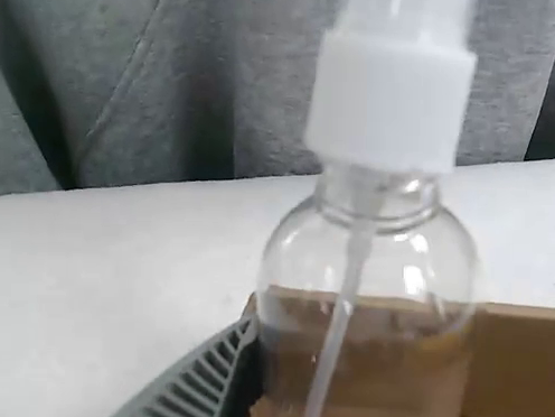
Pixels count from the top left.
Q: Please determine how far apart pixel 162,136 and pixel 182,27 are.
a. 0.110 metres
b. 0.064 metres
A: b
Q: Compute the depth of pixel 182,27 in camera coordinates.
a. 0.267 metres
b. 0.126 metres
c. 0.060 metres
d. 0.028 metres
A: a
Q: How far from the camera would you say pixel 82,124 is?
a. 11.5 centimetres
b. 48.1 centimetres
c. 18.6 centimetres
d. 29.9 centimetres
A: d
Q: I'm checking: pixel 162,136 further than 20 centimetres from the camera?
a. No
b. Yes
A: b
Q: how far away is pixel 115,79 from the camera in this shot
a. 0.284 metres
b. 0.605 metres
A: a
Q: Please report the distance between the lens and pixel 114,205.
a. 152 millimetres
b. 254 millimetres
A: b
